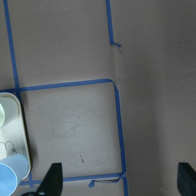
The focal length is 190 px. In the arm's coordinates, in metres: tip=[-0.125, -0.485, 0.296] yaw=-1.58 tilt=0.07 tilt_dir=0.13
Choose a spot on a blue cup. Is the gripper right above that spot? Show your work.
Blue cup: at (2, 180)
Going straight down, the gripper lands at: (114, 116)
Gap right in the image ≈ -0.269 m
Gap up in the image ≈ -0.144 m
Image right, in the arm's axes = (cos(yaw), sin(yaw)) = (cos(-1.58), sin(-1.58)) = (-0.009, -1.000)
Image up, in the arm's axes = (-sin(yaw), cos(yaw)) = (1.000, -0.009)
Move = gap right × image right + gap up × image up = -0.269 × (-0.009, -1.000) + (-0.144) × (1.000, -0.009) = (-0.142, 0.270) m
New position = tip + move = (-0.125, -0.485) + (-0.142, 0.270) = (-0.267, -0.215) m
Length of the move = √((-0.142)² + 0.270²) = 0.305 m
Lined up (within 0.02 m)? 0.305 ≥ 0.02, so no
